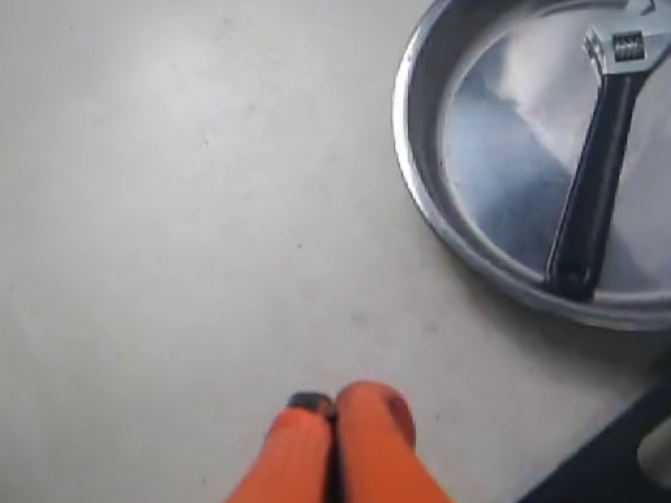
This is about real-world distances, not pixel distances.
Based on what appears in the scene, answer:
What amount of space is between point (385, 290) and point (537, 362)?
8.6 centimetres

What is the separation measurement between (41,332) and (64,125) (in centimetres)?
13.3

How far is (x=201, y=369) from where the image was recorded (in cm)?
41.1

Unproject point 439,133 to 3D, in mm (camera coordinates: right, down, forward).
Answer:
(59, -67, 433)

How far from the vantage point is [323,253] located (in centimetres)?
42.2

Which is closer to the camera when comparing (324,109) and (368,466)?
(368,466)

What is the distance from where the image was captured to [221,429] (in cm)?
39.8

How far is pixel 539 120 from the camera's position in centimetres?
42.7

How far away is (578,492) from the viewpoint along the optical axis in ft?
1.103

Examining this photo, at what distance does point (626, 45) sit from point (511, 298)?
0.509 ft

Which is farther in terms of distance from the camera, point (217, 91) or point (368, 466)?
point (217, 91)

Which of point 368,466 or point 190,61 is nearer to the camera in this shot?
point 368,466

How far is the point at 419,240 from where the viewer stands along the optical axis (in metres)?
0.415

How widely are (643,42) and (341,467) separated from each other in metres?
0.389

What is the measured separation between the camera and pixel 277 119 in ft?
1.497

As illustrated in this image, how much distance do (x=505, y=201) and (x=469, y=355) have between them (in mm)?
87

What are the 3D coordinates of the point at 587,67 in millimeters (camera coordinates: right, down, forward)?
(142, -103, 432)

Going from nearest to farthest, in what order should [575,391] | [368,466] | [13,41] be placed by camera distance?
1. [368,466]
2. [575,391]
3. [13,41]

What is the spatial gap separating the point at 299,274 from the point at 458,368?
99 mm

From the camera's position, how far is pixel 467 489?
1.206ft

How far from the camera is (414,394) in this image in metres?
0.387

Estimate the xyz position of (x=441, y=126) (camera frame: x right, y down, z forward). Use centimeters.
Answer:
(6.0, -7.1, 43.4)

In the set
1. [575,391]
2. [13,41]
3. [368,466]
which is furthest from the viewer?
[13,41]
